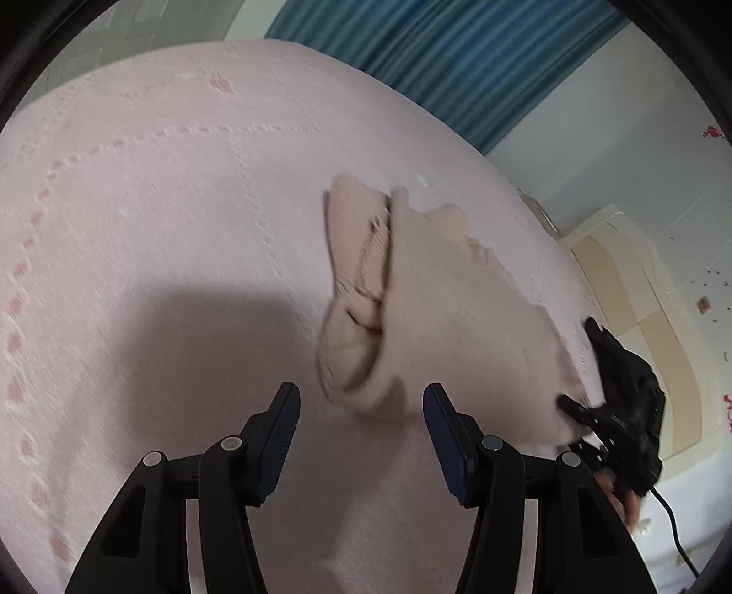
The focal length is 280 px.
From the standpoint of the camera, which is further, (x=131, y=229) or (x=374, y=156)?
(x=374, y=156)

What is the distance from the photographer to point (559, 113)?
134.3cm

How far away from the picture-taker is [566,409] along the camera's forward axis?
275mm

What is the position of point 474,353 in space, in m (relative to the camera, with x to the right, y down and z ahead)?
(0.103, 0.033, 0.243)

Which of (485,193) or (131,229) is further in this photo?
(485,193)

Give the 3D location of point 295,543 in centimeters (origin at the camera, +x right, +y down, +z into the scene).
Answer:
(-3.4, 11.6, 10.7)

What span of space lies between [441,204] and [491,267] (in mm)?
142

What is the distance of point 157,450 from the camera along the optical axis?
0.10 m

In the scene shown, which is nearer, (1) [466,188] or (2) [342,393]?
(2) [342,393]

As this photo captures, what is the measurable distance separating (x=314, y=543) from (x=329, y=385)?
9.6 cm

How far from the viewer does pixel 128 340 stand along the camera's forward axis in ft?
0.36

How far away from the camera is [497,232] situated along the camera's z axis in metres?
0.55

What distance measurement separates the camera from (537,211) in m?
1.30

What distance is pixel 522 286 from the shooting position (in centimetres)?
46.7

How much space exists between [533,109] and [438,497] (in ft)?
8.06

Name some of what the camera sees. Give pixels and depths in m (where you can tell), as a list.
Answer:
- pink bedspread [137, 228]: 0.138 m
- black cable [673, 525]
- blue curtain [458, 60]

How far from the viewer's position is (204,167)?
0.20 meters

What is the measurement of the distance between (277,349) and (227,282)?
54mm
